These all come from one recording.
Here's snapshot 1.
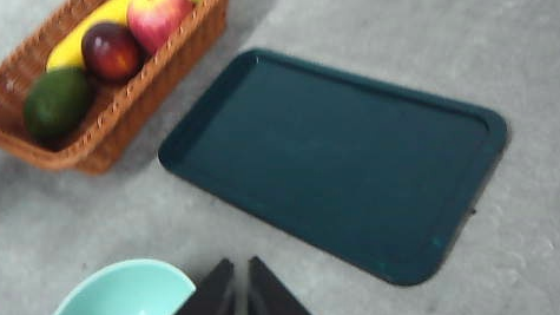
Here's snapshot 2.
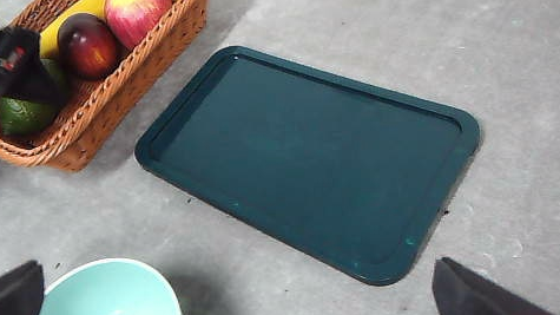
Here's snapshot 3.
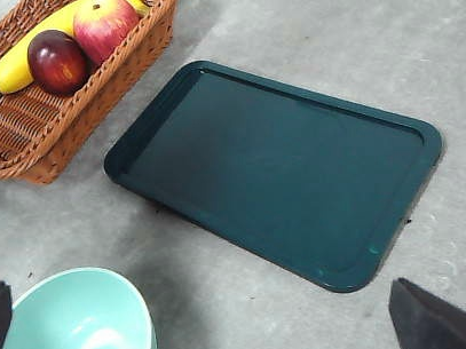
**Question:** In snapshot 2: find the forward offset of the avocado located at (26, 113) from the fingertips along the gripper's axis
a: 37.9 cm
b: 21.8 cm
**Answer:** a

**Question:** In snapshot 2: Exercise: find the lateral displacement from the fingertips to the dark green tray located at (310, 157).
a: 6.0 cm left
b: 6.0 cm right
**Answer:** b

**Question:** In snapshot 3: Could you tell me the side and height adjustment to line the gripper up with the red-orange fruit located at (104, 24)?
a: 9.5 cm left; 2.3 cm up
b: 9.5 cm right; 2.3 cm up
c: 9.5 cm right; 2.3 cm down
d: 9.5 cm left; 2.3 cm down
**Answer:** a

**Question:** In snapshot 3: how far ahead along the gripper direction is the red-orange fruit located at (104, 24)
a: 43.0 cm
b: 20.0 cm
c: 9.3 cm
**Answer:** a

